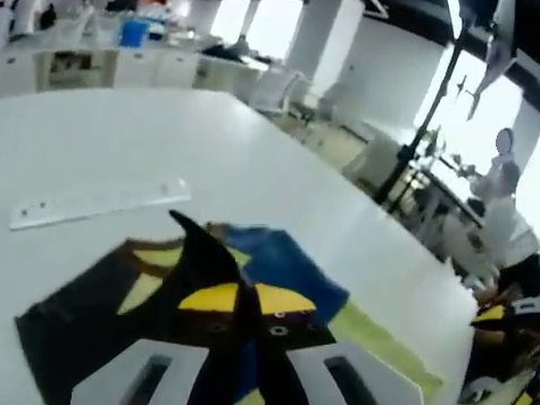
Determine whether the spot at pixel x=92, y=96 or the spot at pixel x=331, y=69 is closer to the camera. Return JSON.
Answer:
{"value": "spot at pixel x=92, y=96"}
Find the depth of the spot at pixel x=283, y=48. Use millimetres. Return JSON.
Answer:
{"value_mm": 4411}
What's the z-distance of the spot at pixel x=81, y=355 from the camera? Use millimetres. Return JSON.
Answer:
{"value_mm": 133}
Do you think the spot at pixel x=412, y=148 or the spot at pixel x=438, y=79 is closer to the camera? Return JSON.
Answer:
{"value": "spot at pixel x=412, y=148"}
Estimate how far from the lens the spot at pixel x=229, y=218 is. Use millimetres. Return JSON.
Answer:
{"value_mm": 365}
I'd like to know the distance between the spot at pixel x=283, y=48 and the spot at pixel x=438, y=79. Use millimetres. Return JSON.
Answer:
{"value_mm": 3223}
